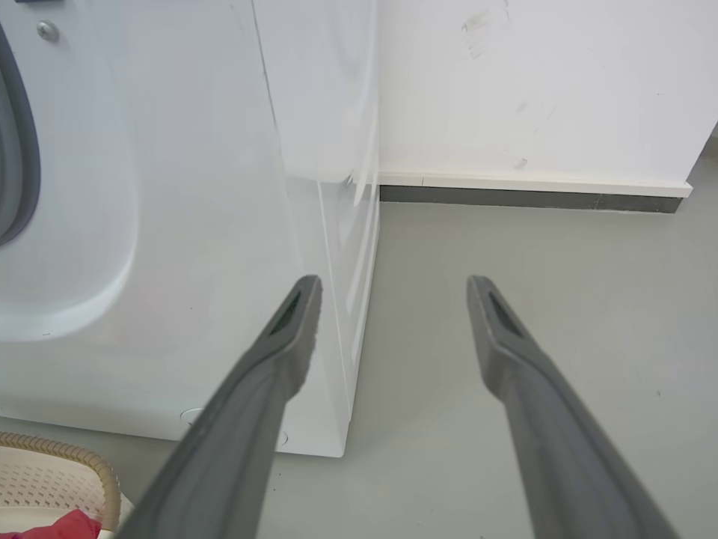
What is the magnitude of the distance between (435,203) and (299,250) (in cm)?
70.1

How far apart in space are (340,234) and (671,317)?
2.045 ft

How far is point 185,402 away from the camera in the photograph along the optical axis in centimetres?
37.7

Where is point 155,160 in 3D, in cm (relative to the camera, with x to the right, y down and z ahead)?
(-9.8, -5.3, 18.3)

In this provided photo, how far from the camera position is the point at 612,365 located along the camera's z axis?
20.98 inches

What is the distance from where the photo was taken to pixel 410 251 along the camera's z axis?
754 mm

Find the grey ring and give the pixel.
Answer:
(26, 150)

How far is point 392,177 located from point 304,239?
2.140 ft

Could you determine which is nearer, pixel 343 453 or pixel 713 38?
pixel 343 453

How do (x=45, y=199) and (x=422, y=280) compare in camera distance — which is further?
(x=422, y=280)

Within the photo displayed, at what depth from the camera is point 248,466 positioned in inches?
2.54

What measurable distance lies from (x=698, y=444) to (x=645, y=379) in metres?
0.102

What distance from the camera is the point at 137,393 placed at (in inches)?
14.78

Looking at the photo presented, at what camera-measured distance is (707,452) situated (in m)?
0.429

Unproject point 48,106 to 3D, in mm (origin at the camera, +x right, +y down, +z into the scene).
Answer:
(-161, -84, 195)

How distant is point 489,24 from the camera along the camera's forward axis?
61.2 cm

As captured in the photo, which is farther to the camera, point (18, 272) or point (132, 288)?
point (18, 272)

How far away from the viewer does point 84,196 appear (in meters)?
0.233
